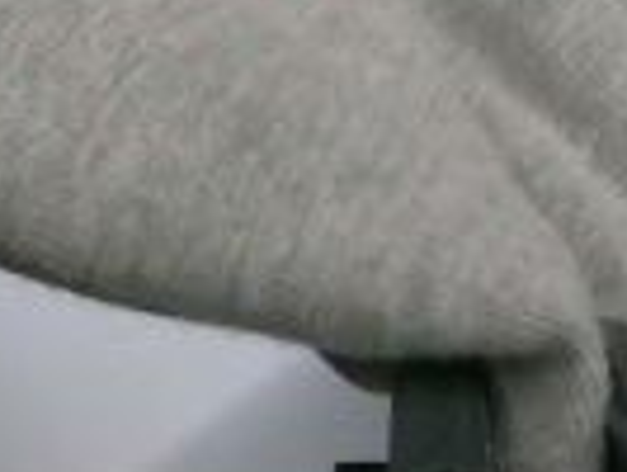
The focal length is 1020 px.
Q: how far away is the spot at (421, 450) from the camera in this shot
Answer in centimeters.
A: 7.6 centimeters from the camera.
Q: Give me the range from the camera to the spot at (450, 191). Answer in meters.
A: It's 0.085 meters away.
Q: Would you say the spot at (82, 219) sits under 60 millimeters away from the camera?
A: No
